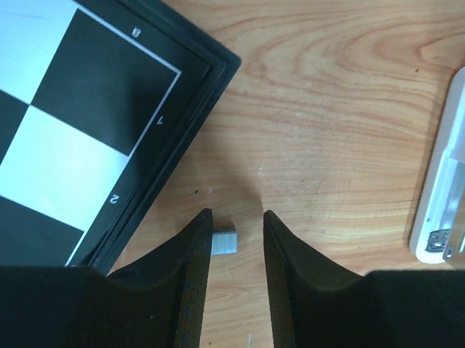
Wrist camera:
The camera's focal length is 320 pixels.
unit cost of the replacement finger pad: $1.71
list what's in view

Part of a black and white checkered board, a small pale block, a white object at the right edge, a wooden surface and two black gripper fingers.

Which of the spot located at (224, 241) or the chessboard located at (9, 128) is nearest the gripper's fingertips?

The spot located at (224, 241)

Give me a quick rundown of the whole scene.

The camera looks down at a light wooden surface with the corner of a black and white checkered board at upper left. Black gripper fingers come in from the bottom, with a small pale block partly hidden behind the left one. A white object is cut off at the right edge.

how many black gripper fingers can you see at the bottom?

two

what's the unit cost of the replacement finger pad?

$1.71

